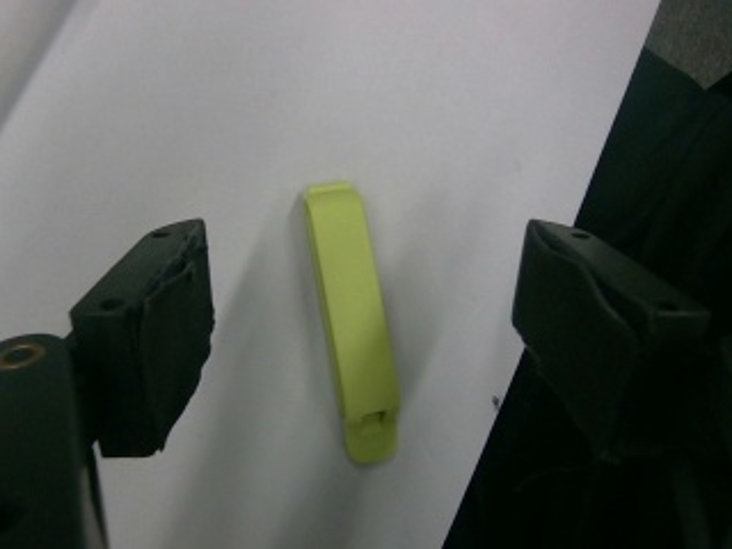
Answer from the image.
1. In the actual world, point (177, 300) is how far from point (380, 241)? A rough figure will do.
Around 61 mm.
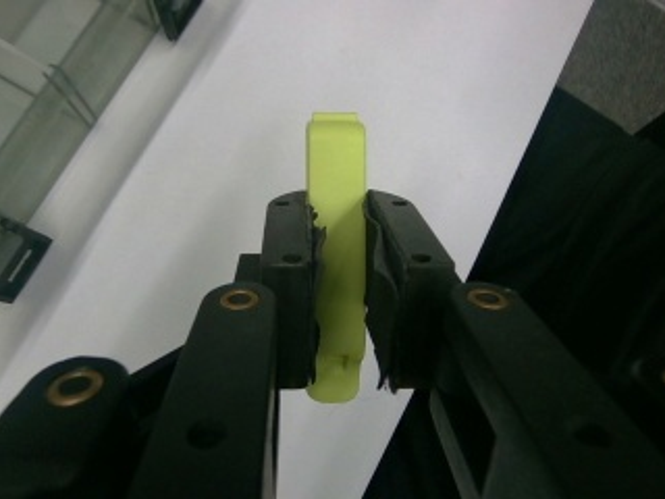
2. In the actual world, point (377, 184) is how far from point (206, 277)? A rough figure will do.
Around 80 mm.
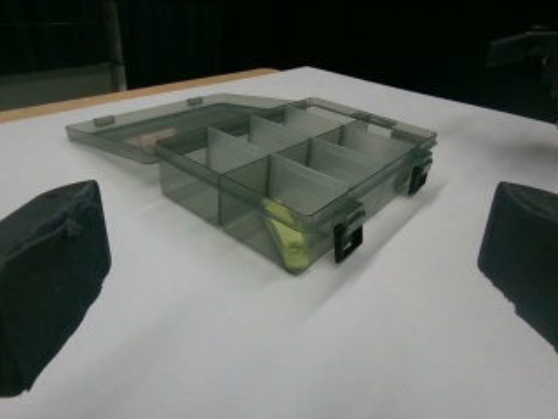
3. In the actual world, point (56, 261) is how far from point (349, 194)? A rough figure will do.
Around 176 mm.
